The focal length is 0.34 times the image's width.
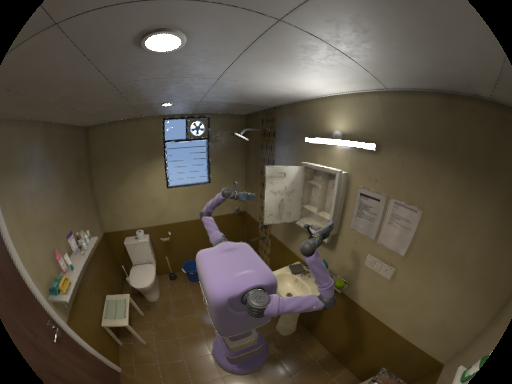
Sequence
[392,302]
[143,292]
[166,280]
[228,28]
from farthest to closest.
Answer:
[166,280] > [143,292] > [392,302] > [228,28]

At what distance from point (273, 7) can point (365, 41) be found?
304mm

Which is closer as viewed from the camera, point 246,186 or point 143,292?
point 143,292

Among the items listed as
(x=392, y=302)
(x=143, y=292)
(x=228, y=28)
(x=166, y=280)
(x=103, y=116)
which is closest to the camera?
(x=228, y=28)

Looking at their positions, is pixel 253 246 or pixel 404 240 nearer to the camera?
pixel 404 240

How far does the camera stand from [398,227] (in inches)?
27.95

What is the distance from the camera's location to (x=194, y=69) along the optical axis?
2.085ft

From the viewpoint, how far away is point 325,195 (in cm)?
119.4

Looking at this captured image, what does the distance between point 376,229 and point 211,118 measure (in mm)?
2126

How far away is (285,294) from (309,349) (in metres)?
0.855

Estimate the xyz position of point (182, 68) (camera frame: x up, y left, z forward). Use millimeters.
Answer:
(570, 339, 601)

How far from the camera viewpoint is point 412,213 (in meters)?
0.632

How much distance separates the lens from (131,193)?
1804 mm

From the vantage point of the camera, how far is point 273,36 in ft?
1.280

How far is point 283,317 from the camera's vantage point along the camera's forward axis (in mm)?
1428

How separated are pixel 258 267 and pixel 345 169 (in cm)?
81.3

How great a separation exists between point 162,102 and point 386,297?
222.7 cm

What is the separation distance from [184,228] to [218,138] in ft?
4.396

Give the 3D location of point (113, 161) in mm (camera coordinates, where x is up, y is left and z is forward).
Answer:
(376, 1755, 1588)

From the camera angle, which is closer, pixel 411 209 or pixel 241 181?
pixel 411 209

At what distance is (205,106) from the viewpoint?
156.2cm

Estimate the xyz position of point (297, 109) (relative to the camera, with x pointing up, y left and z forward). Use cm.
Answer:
(71.0, -35.7, 133.8)

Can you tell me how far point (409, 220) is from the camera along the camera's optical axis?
64.8 cm
